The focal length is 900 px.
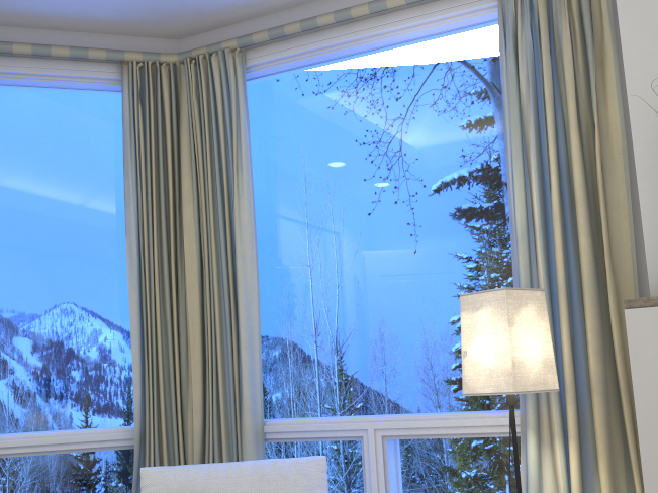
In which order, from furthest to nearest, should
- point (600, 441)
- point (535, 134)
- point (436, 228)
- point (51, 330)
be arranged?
point (51, 330) → point (436, 228) → point (535, 134) → point (600, 441)

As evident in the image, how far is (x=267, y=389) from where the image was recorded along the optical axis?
3646 mm

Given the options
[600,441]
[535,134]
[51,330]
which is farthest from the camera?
[51,330]

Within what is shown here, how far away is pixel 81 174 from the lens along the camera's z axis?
12.4ft

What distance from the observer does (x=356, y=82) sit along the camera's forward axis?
3.63 m

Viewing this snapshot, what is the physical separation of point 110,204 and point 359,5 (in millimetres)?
1339

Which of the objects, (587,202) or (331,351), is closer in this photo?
(587,202)

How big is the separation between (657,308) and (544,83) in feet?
3.18

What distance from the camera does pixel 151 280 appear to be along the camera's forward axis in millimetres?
3701

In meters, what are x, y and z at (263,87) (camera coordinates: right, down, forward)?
(-0.28, -0.68, 3.83)

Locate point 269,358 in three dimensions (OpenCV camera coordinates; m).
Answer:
(-0.24, 0.46, 3.66)

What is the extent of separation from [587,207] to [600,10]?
687 mm

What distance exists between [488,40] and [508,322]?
1.23 metres

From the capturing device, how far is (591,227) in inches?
118

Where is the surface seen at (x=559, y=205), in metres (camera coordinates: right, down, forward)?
(0.77, -0.14, 3.03)

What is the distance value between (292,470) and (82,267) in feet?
4.40

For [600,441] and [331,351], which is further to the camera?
[331,351]

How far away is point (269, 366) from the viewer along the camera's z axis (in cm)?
365

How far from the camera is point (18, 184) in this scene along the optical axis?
3694 mm

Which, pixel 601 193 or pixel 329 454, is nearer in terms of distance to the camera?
pixel 601 193

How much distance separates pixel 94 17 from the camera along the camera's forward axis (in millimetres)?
3681

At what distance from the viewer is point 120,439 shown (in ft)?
11.8

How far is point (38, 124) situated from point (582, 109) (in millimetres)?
2206
